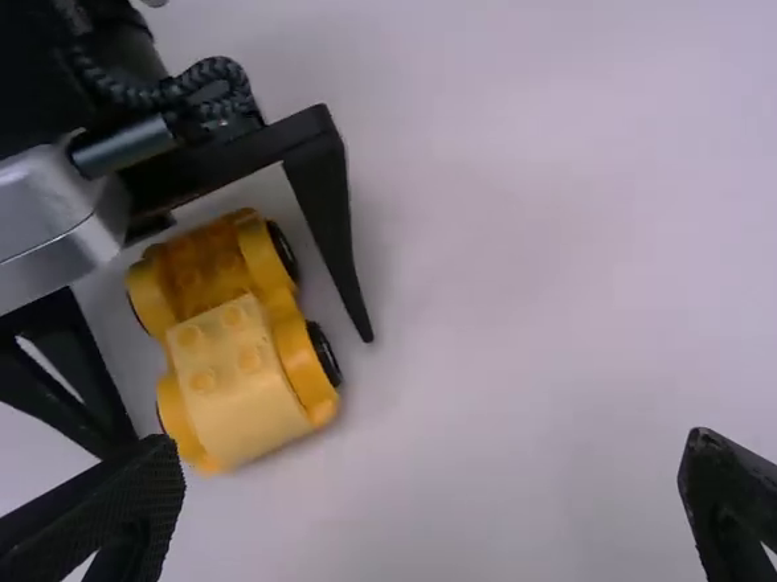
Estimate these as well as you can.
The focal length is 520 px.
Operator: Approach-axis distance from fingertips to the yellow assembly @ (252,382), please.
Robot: about 6.4 centimeters
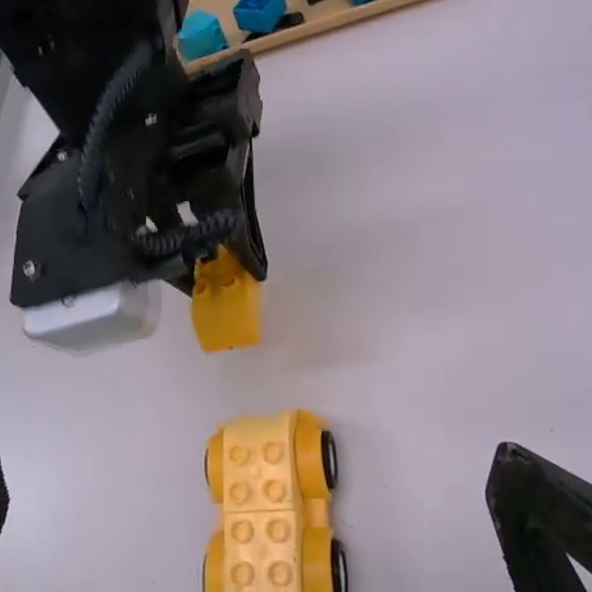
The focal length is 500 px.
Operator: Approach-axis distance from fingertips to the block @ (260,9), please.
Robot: about 39.2 centimeters
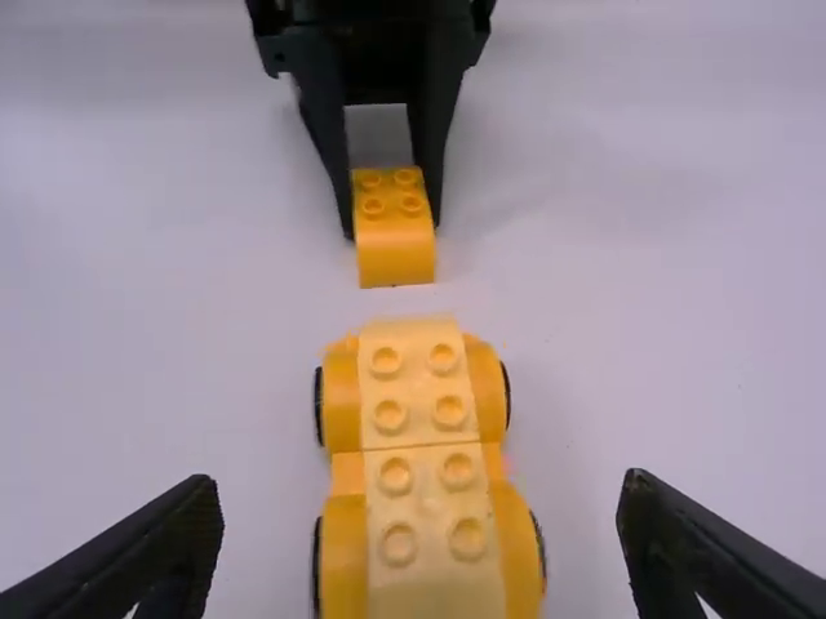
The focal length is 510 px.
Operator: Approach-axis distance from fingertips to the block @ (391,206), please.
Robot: about 13.7 centimeters
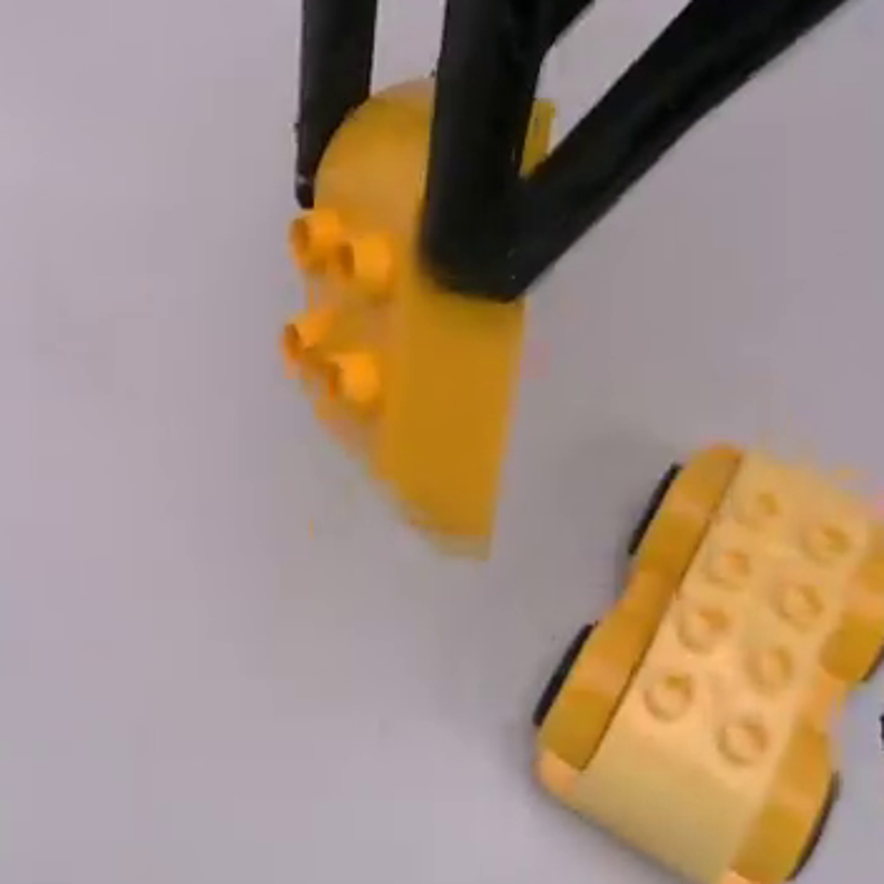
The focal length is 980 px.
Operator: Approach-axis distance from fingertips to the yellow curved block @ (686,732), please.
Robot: about 6.8 centimeters
